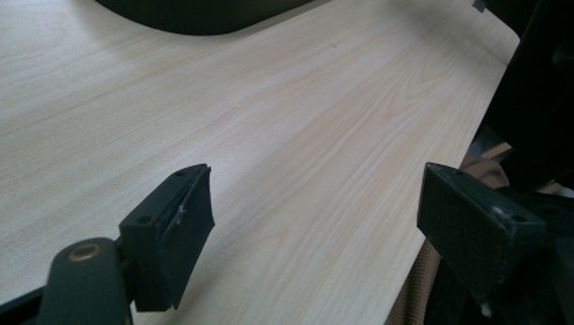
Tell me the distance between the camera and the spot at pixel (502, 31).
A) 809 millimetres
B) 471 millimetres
B)
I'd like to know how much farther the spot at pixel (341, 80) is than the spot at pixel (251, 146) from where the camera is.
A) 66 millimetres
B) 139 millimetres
A)
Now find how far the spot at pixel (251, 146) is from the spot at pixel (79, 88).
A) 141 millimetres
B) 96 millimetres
B)
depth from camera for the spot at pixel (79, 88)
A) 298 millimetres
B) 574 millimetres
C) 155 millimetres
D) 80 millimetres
C)
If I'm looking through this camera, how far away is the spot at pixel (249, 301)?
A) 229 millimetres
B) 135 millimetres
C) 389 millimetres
B)
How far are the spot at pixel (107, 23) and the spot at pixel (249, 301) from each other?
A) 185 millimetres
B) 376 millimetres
A)
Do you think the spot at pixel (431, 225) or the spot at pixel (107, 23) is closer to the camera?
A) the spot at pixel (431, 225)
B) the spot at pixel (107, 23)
A)
